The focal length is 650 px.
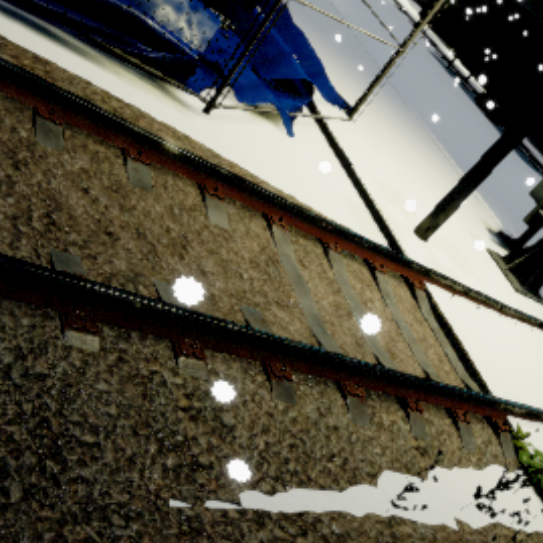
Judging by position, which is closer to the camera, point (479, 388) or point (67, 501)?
point (67, 501)

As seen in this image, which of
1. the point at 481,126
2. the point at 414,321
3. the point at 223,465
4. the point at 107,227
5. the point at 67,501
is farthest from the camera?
the point at 481,126

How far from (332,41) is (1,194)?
12948 mm

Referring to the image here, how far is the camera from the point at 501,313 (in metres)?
8.87

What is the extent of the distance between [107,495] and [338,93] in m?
9.65

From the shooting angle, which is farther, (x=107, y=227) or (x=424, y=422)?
(x=424, y=422)

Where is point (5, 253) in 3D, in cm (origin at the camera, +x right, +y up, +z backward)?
(-142, 7, -387)

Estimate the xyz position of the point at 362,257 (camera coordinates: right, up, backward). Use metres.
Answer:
(1.04, 0.14, -7.14)

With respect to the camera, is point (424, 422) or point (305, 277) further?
point (305, 277)

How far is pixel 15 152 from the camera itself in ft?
15.4

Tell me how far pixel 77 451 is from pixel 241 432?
1046 millimetres

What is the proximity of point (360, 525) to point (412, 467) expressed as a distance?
103 centimetres

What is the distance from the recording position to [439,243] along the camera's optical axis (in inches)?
371

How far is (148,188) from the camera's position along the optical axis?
5.41m

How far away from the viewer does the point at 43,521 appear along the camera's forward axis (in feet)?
9.38

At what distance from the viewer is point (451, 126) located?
2120cm

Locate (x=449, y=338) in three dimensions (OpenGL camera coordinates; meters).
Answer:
(2.08, -0.77, -7.22)

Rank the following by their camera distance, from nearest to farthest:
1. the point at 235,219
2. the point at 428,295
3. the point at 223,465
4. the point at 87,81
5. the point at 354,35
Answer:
the point at 223,465
the point at 235,219
the point at 87,81
the point at 428,295
the point at 354,35

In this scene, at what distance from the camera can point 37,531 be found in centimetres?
280

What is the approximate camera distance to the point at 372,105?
1354cm

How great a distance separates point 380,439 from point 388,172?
6447 mm

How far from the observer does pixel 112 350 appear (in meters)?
3.75

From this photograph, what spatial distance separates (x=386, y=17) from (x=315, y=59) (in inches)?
913
